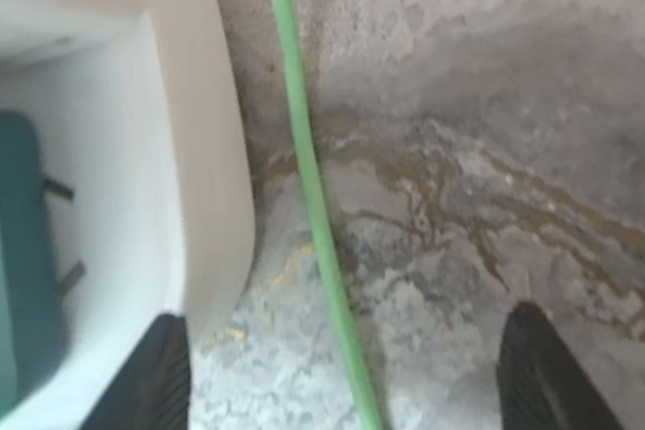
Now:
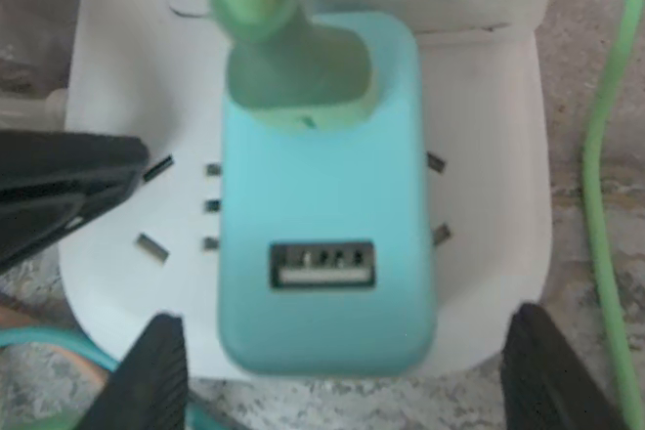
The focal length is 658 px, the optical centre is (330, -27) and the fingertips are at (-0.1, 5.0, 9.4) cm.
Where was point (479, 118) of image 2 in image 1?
[99, 134]
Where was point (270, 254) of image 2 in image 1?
out of view
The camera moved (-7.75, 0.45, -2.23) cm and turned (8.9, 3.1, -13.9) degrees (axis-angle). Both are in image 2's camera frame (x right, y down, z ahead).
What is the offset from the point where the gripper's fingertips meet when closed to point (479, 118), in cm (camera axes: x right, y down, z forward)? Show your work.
Match in image 1: (99, 134)
Lens distortion: small
Corrected for the turn = (99, 134) rotated by (-8.9, -3.1, 13.9) degrees = (-1, 181)
Parallax in x = -1 - 479 = -480 px
Pixels from centre = -1 - 330 = -331 px
Depth = (focal length * move right - pixels from centre * move ahead) / parallax = (658 * (-7.75) - (-331) * (-2.23)) / (-480) = (-5099.5 - 738.13) / (-480) = -5837.63 / (-480) = 12.2 cm
Right of the camera ~ 2.8 cm
Down from the camera ~ 2.5 cm
Offset = (right, down, depth) - fingertips = (2.8, 2.5, 12.2) - (-0.1, 5.0, 9.4) = (2.9, -2.5, 2.8) cm
Between the fingers? no
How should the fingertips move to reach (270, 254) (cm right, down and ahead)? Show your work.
Match in image 1: out of view, so can't triangulate
Depth ~ 7.7 cm
Right of the camera ~ -0.7 cm
Down from the camera ~ 3.1 cm
Offset = (right, down, depth) - fingertips = (-0.7, 3.1, 7.7) - (-0.1, 5.0, 9.4) = (-0.6, -1.9, -1.7) cm
Between the fingers? no
